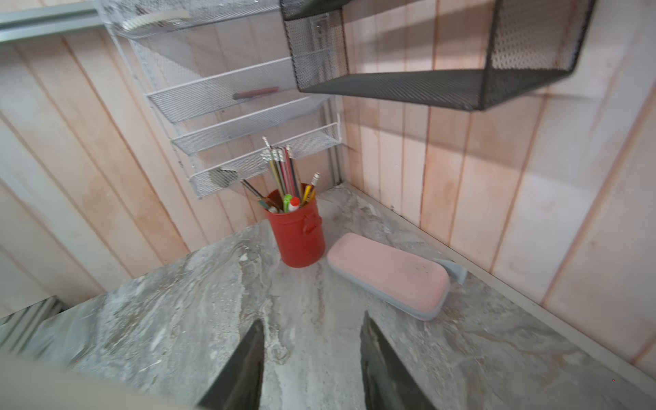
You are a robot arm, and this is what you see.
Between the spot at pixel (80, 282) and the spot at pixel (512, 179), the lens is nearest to the spot at pixel (512, 179).
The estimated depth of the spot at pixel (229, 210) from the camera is 60.0 cm.
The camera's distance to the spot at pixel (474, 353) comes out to 26.1 cm.
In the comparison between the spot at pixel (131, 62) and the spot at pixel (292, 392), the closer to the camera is the spot at pixel (292, 392).
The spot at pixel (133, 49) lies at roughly 37.8 cm from the camera.
